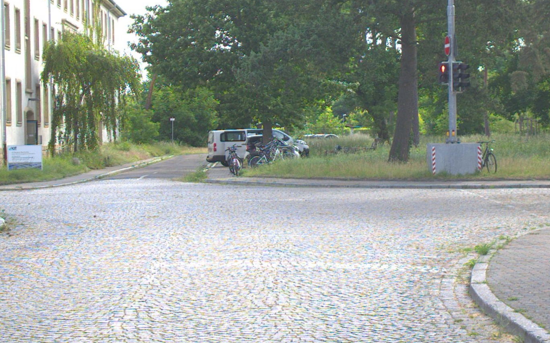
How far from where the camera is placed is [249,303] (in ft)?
40.7

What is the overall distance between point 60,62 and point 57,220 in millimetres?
46332

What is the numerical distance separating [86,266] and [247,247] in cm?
267

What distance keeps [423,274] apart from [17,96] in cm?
4837

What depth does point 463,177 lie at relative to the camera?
40232mm

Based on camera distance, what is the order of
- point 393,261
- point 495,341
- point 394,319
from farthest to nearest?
1. point 393,261
2. point 394,319
3. point 495,341

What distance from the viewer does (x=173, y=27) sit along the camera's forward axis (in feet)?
199

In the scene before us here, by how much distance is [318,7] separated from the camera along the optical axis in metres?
48.1

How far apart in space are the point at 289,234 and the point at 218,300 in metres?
8.03

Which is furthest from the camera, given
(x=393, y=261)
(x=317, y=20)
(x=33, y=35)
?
(x=33, y=35)

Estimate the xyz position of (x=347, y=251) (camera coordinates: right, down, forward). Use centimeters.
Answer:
(93, 103, 1778)

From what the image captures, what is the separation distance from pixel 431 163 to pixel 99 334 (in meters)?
38.0

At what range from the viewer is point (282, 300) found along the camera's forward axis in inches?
501

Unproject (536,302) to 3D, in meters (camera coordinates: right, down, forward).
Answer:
(2.24, 1.12, 11.89)

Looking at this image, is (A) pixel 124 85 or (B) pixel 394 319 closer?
(B) pixel 394 319

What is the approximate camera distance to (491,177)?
3987 cm

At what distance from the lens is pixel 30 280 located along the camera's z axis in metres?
15.0

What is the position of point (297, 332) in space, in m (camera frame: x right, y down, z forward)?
(0.17, 1.25, 10.74)

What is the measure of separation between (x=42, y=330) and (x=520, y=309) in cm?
394

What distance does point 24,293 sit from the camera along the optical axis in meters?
13.7

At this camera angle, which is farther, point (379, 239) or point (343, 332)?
point (379, 239)

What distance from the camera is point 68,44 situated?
232 feet

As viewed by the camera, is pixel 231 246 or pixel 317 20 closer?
pixel 231 246
